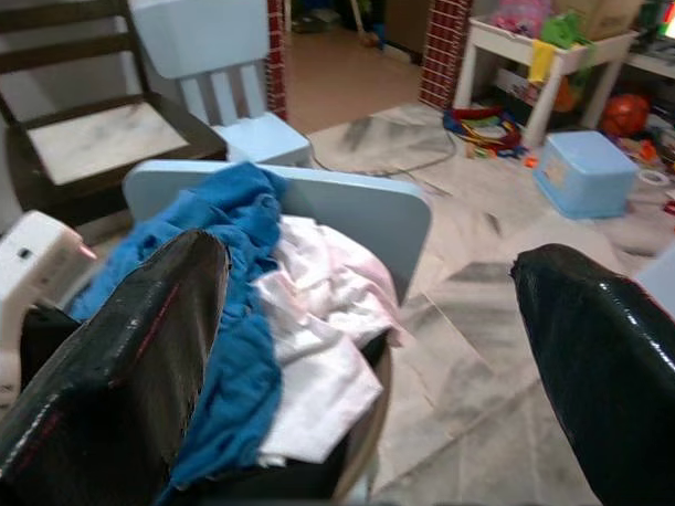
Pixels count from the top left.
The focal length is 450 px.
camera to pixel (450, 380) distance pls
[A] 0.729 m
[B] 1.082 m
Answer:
[B]
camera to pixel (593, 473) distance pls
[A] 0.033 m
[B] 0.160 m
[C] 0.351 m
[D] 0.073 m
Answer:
[D]
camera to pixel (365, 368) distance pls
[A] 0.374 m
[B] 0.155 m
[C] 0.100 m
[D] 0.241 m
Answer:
[A]
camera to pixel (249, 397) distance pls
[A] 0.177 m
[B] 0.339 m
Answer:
[B]
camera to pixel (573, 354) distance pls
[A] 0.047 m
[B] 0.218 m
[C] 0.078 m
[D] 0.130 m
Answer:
[C]
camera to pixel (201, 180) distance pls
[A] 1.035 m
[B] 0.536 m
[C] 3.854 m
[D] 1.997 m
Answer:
[B]
